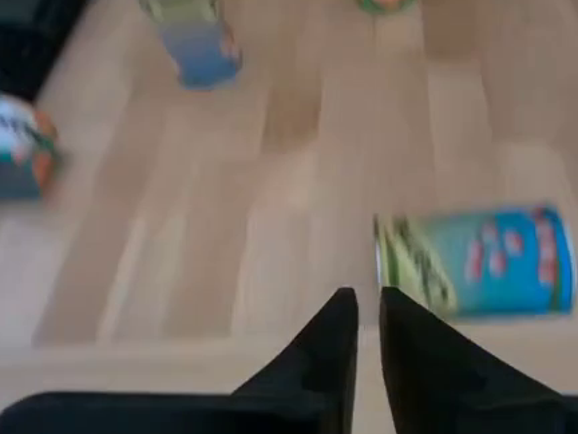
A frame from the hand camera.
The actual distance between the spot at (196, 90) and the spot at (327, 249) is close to 21.6 cm.
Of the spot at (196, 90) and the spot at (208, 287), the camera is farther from the spot at (196, 90).
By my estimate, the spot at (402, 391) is 8.1 cm from the camera.
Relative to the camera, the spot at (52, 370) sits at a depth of 24.8 cm.
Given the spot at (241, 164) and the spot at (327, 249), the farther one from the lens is the spot at (241, 164).
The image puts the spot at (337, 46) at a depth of 41.8 cm.
